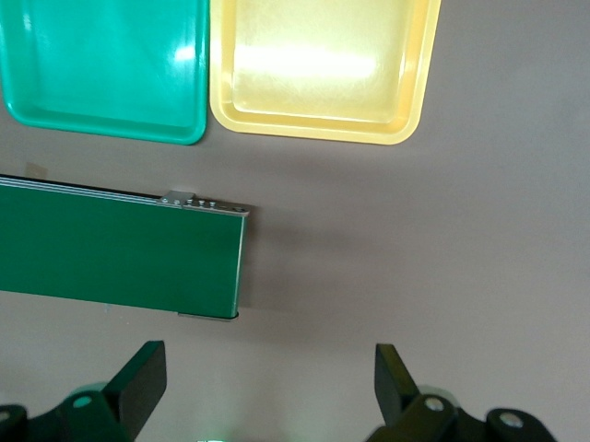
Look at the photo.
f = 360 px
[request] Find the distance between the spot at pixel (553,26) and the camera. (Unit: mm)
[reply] 441 millimeters
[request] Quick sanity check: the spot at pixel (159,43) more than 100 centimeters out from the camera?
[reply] no
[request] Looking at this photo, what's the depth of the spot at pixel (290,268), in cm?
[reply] 54.6 centimeters
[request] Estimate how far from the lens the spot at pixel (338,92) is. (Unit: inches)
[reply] 18.3 inches
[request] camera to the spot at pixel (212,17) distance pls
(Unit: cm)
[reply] 41.4 centimeters
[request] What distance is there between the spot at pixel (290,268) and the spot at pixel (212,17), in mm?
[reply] 349 millimeters
